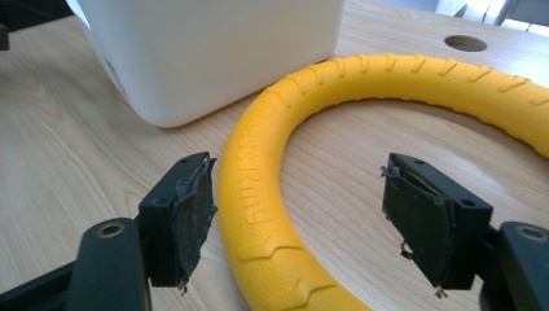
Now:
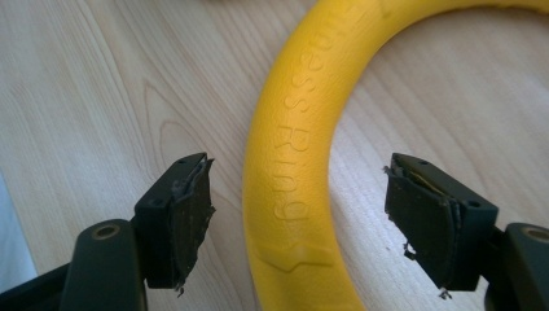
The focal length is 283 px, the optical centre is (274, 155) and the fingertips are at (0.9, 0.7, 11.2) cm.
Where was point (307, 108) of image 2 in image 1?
[253, 156]
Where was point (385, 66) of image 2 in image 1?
[302, 142]
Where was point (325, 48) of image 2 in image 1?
[256, 125]
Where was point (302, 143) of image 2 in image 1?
[256, 175]
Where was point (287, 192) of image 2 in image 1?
[253, 205]
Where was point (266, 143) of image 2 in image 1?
[230, 181]
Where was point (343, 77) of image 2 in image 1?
[273, 139]
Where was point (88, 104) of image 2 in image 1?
[73, 218]
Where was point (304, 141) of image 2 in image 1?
[257, 174]
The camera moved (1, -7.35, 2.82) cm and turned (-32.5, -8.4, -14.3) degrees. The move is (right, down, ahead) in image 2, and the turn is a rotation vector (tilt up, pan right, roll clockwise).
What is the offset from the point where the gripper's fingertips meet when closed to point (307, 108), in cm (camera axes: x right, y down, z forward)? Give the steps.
Match in image 1: (253, 156)
Lens distortion: small
With the camera's turn undone = (253, 156) rotated by (32.5, 8.4, 14.3) degrees = (319, -23)
Parallax in y = -23 - 108 = -131 px
Pixels from centre = -23 - 155 = -178 px
Depth = (focal length * move down - pixels from centre * move ahead) / parallax = (283 * (-7.35) - (-178) * 2.82) / (-131) = (-2080.05 - (-501.96)) / (-131) = -1578.09 / (-131) = 12.0 cm
Right of the camera = (x - centre x) * depth / focal length = (307 - 274) * 12.0 / 283 = 1.4 cm
Down from the camera = (y - centre y) * depth / focal length = (108 - 155) * 12.0 / 283 = -2.0 cm
From the fingertips = (right, down, depth) - fingertips = (1.4, -2.0, 12.0) - (0.9, 0.7, 11.2) = (0.5, -2.7, 0.8) cm
Between the fingers? no
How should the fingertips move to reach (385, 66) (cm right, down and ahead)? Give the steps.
Match in image 1: (302, 142)
Lens distortion: small
With the camera's turn undone = (302, 142) rotated by (32.5, 8.4, 14.3) degrees = (383, -29)
Parallax in y = -29 - 66 = -95 px
Pixels from centre = -29 - 155 = -184 px
Depth = (focal length * move down - pixels from centre * move ahead) / parallax = (283 * (-7.35) - (-184) * 2.82) / (-95) = (-2080.05 - (-518.88)) / (-95) = -1561.17 / (-95) = 16.4 cm
Right of the camera = (x - centre x) * depth / focal length = (385 - 274) * 16.4 / 283 = 6.4 cm
Down from the camera = (y - centre y) * depth / focal length = (66 - 155) * 16.4 / 283 = -5.2 cm
From the fingertips = (right, down, depth) - fingertips = (6.4, -5.2, 16.4) - (0.9, 0.7, 11.2) = (5.5, -5.9, 5.2) cm
Between the fingers? no
